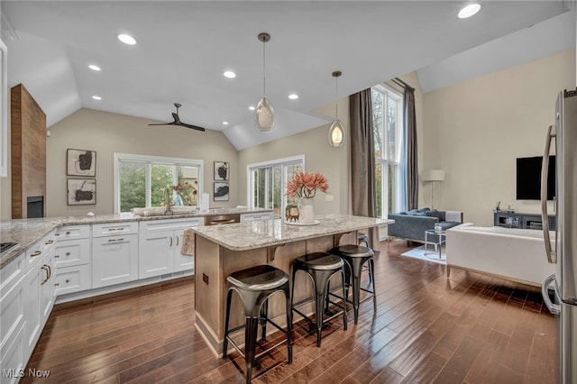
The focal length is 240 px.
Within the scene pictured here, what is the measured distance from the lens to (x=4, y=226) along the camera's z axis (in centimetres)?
226

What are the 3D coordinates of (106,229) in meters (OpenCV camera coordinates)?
(-2.17, 0.45, 2.88)

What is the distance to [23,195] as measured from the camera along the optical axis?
9.20ft

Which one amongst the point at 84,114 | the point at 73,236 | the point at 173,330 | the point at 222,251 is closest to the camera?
the point at 222,251

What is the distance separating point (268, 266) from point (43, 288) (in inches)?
79.3

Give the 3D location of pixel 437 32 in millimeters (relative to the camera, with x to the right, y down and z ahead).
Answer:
(1281, -1366, 2070)

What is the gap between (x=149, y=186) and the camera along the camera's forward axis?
5.84 metres

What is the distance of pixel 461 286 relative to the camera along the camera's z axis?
10.6 feet

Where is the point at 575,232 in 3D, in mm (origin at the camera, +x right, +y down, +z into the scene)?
(1425, 199, 1196)

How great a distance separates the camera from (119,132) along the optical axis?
5348 millimetres

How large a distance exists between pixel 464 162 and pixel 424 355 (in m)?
6.61

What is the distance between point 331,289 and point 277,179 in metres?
3.73

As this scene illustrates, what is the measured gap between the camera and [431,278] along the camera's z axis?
353cm

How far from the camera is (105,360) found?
1.84 metres

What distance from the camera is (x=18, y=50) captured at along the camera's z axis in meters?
2.23

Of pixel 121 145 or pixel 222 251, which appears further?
pixel 121 145

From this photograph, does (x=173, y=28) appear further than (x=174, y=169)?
No

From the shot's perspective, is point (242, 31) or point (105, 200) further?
point (105, 200)

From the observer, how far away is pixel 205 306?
7.06 ft

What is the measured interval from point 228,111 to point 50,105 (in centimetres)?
286

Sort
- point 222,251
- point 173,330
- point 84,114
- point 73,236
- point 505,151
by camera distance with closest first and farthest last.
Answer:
1. point 222,251
2. point 173,330
3. point 73,236
4. point 84,114
5. point 505,151

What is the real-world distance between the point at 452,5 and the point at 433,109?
666 cm

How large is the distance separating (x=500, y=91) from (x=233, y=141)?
7229 mm
